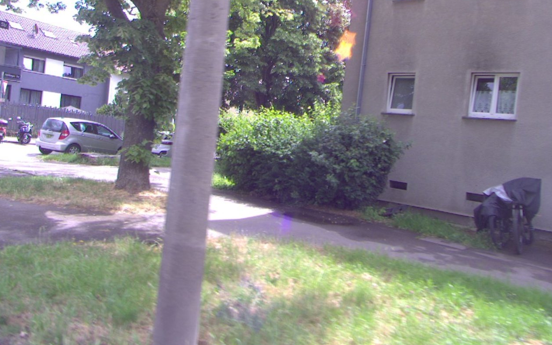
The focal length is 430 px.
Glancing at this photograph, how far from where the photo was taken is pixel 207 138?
2542 millimetres

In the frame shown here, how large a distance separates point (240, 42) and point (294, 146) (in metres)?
3.63

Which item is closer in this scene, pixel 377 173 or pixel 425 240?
pixel 425 240

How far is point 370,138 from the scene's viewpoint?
344 inches

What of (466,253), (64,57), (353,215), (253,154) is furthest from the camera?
(64,57)

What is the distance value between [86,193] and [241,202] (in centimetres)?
309

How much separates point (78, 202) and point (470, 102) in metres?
8.14

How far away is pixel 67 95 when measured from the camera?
3846cm

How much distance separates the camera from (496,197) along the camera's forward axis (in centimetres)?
746

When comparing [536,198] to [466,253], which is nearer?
[466,253]

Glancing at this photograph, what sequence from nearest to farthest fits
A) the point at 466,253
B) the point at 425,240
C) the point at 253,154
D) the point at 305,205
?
the point at 466,253
the point at 425,240
the point at 305,205
the point at 253,154

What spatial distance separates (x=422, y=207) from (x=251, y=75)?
53.9ft

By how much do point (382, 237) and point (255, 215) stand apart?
2.30m

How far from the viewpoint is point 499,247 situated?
718cm

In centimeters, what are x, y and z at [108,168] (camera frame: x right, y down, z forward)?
(-538, -14, 1420)

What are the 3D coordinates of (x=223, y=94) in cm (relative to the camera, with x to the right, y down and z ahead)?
(-31, -44, 253)

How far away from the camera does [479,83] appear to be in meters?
9.80

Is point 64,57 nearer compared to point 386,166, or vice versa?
point 386,166

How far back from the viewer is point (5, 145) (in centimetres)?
2082

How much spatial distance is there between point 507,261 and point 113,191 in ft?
21.9

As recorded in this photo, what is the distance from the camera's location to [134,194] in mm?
7783

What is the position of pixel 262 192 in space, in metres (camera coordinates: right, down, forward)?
(-0.33, 0.46, 10.62)

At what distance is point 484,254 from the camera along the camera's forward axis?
6.83 m
